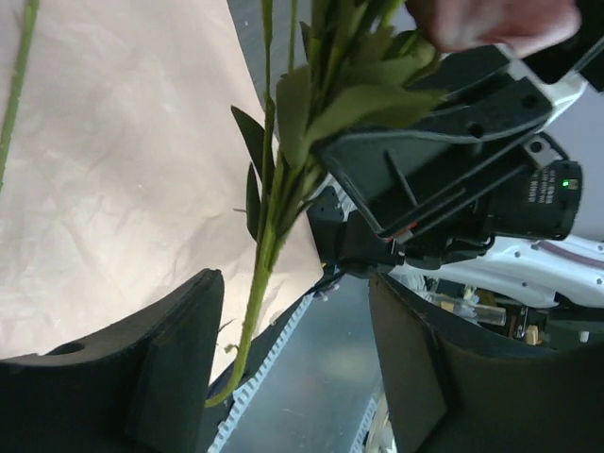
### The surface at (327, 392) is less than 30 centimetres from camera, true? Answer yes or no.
no

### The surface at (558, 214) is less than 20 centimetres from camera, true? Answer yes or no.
no

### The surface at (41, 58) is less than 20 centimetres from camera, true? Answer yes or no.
no

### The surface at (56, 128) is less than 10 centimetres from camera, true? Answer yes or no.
no

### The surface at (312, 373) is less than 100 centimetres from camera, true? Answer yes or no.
yes

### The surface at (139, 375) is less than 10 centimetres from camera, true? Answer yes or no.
yes

